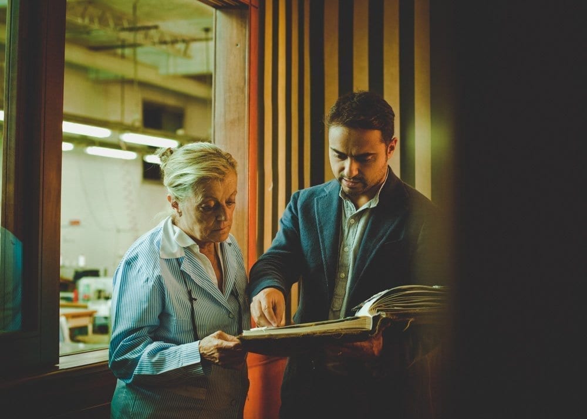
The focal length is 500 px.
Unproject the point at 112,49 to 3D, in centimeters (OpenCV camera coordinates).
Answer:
(-263, -234, 726)

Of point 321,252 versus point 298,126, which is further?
point 298,126

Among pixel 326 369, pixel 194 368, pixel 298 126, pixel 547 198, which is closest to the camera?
pixel 547 198

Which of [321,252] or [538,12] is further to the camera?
[321,252]

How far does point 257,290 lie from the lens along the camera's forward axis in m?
1.45

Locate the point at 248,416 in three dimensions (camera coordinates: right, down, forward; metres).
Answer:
(-0.20, 0.91, 2.18)

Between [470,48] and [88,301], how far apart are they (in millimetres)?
6473

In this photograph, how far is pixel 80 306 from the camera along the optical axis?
19.2 ft

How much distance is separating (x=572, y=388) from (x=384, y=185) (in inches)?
46.8

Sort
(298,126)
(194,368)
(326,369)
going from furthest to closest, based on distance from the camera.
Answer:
(298,126), (326,369), (194,368)

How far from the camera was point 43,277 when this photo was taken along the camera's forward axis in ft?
5.39

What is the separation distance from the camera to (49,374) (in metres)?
1.57

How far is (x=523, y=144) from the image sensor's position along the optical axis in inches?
15.4

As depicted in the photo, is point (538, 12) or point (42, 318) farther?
point (42, 318)

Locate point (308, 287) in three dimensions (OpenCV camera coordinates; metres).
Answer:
(0.05, 0.25, 1.57)

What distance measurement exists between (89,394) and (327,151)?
1.39 m

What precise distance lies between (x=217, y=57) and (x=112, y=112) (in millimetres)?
6455

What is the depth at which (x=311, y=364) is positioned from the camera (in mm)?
1545

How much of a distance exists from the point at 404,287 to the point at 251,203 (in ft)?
4.30

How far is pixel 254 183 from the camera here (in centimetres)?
244

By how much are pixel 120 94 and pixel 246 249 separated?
266 inches

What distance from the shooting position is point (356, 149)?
1.47 metres

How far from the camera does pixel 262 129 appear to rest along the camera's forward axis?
8.05 ft
